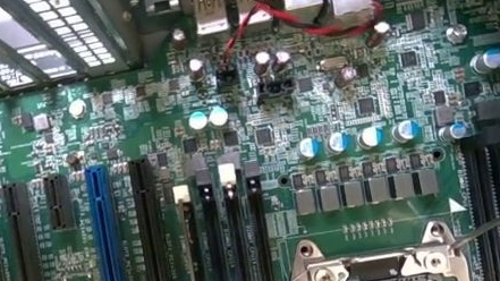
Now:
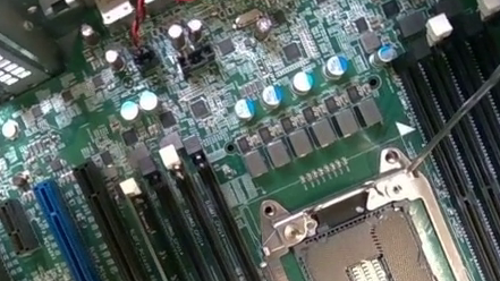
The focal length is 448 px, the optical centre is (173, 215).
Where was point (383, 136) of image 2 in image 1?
[434, 208]
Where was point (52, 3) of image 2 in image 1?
[156, 2]
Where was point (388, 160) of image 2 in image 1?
[432, 232]
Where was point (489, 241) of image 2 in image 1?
out of view
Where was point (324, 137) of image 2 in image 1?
[377, 194]
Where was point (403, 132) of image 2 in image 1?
[453, 209]
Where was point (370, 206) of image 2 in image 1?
[404, 272]
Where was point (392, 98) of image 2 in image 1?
[452, 174]
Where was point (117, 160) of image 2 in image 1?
[172, 164]
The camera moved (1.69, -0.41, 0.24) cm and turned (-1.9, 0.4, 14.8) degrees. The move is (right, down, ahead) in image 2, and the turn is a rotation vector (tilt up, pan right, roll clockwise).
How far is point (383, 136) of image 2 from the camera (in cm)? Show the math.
Same point in image 1: (434, 208)
Lens distortion: small
Corrected for the turn = (434, 208) rotated by (1.9, -0.4, -14.8) degrees = (418, 127)
Shift in x = 418 - 383 = 35 px
Pixels from centre = 418 - 173 = 245 px
Depth = (focal length * move right - pixels from centre * move ahead) / shift = (448 * 1.69 - 245 * 0.24) / 35 = (757.12 - 58.8) / 35 = 698.32 / 35 = 20.0 cm
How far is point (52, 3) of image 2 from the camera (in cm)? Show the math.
Same point in image 1: (156, 2)
Lens distortion: small
Corrected for the turn = (156, 2) rotated by (1.9, -0.4, -14.8) degrees = (96, -4)
Shift in x = 96 - 52 = 44 px
Pixels from centre = 96 - 173 = -77 px
Depth = (focal length * move right - pixels from centre * move ahead) / shift = (448 * 1.69 - (-77) * 0.24) / 44 = (757.12 - (-18.48)) / 44 = 775.6 / 44 = 17.6 cm
